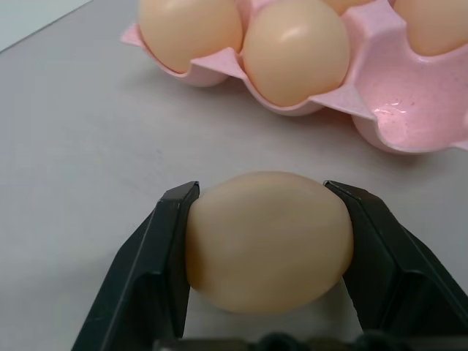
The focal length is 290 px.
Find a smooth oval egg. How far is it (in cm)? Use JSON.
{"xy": [296, 43], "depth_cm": 8.5}
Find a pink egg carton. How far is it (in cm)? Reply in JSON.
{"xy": [405, 99], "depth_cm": 10.8}
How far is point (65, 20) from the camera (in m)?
0.16
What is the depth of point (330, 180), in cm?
10.5
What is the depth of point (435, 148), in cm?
8.9
